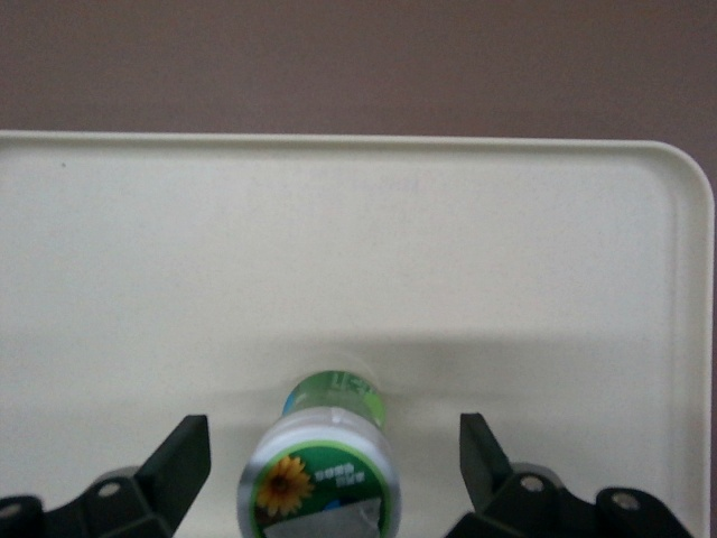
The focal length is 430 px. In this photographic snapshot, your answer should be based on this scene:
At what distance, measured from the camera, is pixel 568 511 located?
93 mm

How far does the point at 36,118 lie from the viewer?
0.741 feet

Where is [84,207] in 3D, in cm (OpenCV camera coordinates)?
(-14.7, -3.2, 22.5)

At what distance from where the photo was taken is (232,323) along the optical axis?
225mm

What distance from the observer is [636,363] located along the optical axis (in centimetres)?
22.8

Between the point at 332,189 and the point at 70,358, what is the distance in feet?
0.535

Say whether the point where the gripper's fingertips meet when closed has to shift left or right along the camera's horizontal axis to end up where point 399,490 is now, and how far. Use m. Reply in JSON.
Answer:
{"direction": "right", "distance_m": 0.022}

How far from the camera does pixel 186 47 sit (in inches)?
8.95

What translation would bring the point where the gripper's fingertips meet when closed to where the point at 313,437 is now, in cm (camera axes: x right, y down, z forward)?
(-0.7, 0.1, -1.5)

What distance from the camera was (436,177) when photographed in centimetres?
22.7

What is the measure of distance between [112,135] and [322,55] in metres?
0.116

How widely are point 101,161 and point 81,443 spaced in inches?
5.82

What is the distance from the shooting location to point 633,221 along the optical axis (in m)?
0.228

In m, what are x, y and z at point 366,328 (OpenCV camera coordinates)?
(0.002, 0.031, 0.226)

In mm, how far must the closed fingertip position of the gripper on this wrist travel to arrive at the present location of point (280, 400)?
80

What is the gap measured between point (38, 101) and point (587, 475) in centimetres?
35.2

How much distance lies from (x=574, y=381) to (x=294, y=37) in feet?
0.773

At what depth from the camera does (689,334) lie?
0.226 m

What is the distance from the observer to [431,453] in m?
0.226

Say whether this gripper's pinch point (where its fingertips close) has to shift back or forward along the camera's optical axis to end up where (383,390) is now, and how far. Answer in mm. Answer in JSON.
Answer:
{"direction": "forward", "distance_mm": 71}

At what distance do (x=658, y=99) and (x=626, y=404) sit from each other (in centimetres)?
16.5

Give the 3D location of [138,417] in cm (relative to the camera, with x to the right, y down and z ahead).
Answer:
(-11.8, 7.7, 22.4)
